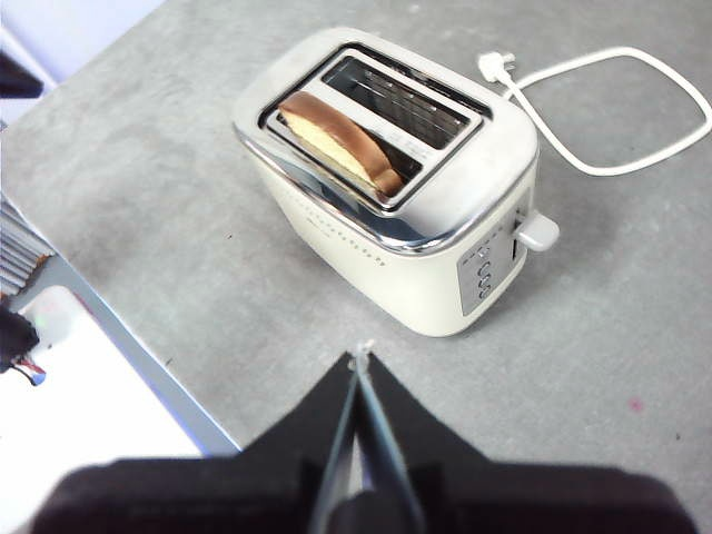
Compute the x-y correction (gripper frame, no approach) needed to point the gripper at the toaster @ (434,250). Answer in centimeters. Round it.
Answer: Right by 5 cm / down by 4 cm
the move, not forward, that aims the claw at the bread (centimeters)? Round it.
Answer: Left by 3 cm / up by 4 cm
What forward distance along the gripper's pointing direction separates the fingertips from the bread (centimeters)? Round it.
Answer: 24 cm
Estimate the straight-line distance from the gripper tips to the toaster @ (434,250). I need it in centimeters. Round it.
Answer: 21 cm
